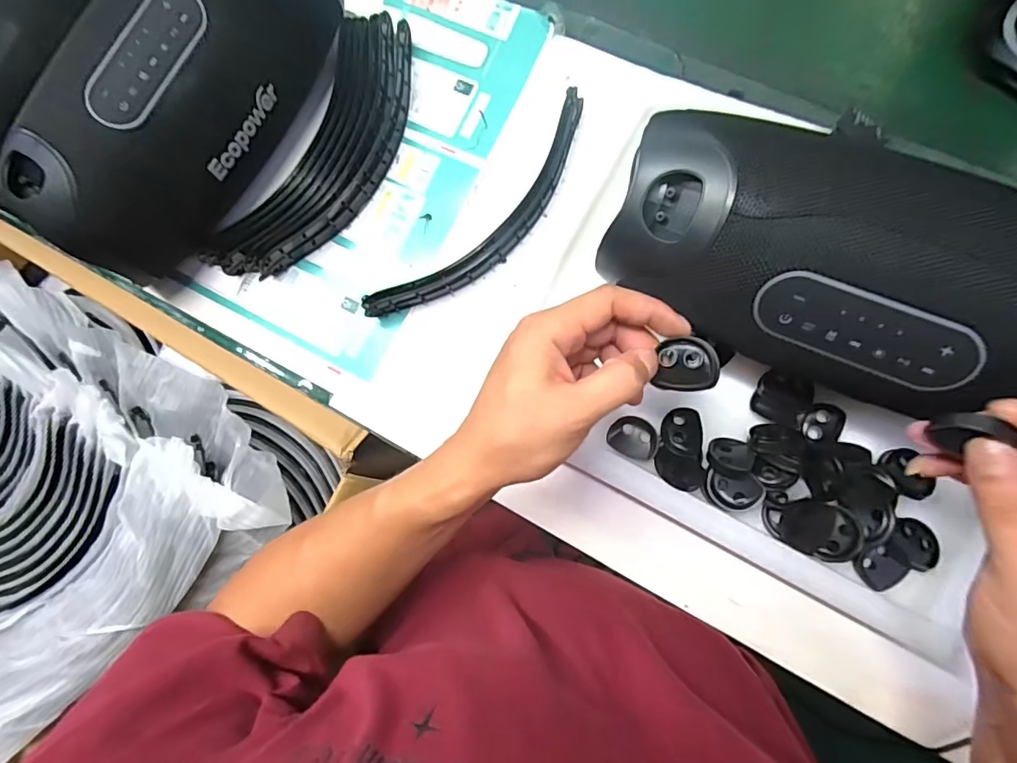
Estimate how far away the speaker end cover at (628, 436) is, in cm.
36.9
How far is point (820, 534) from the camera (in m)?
0.326
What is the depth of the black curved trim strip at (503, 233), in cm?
41.2
